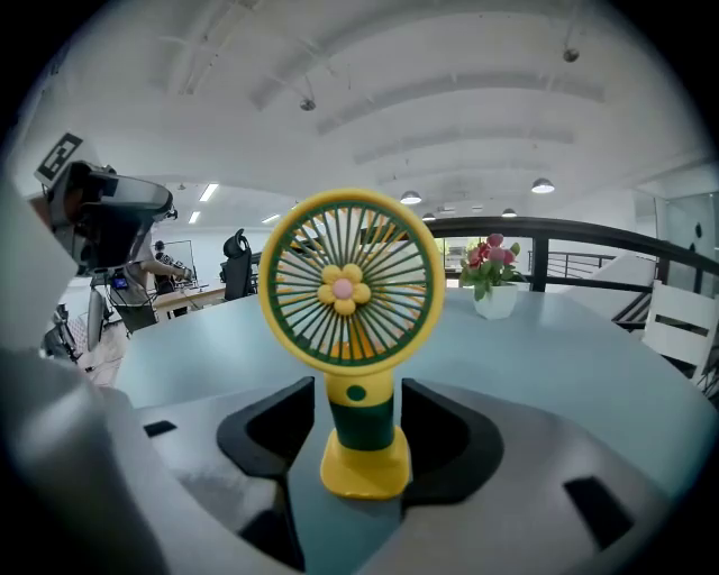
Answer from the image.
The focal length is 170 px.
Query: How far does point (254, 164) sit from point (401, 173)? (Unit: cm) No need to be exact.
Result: They're about 391 centimeters apart.
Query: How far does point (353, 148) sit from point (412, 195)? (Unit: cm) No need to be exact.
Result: They're about 180 centimeters apart.
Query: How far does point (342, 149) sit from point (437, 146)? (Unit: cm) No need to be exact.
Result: They're about 224 centimeters apart.
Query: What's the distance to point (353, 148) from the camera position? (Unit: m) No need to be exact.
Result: The depth is 3.27 meters.
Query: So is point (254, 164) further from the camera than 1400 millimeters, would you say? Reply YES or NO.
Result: YES
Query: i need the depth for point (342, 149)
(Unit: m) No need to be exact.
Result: Estimated at 3.26 meters.
